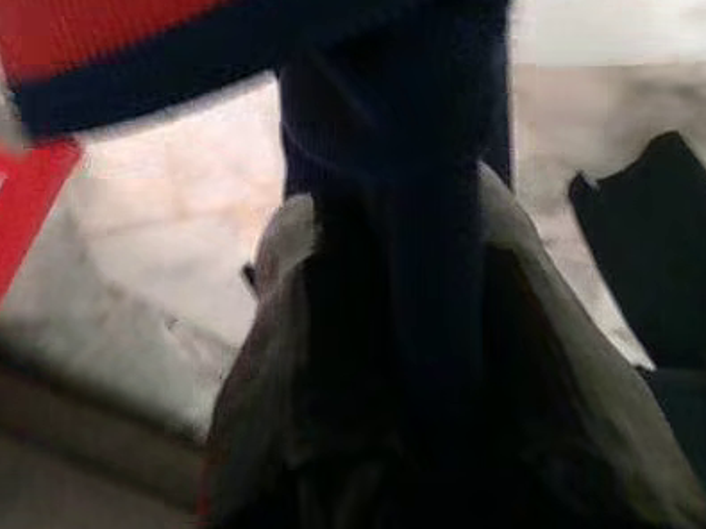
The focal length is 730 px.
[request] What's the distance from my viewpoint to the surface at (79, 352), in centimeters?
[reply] It's about 115.7 cm away.
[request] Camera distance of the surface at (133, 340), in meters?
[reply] The depth is 1.145 m.
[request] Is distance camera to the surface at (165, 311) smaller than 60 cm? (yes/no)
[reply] No.
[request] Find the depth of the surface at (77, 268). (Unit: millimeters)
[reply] I'd estimate 1034 mm.
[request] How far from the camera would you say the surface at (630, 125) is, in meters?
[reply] About 0.957 m.
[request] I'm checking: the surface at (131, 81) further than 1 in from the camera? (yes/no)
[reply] Yes.
